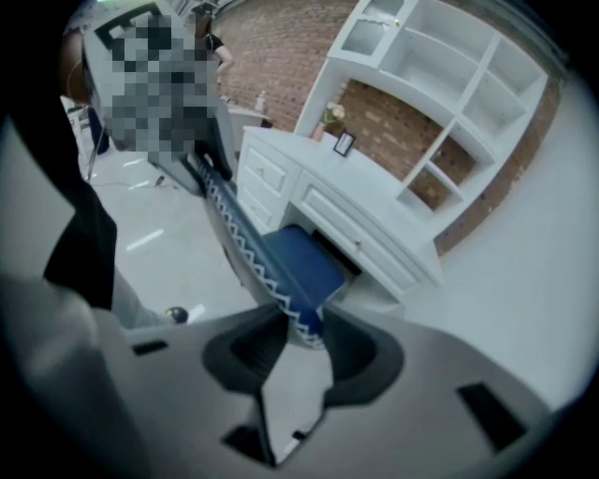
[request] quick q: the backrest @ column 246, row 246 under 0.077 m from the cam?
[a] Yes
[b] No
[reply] b
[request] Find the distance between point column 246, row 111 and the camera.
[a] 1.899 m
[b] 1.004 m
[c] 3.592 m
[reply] b
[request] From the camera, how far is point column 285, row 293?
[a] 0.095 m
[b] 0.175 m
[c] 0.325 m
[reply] a
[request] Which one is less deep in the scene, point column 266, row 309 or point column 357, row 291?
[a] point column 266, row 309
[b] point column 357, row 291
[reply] a
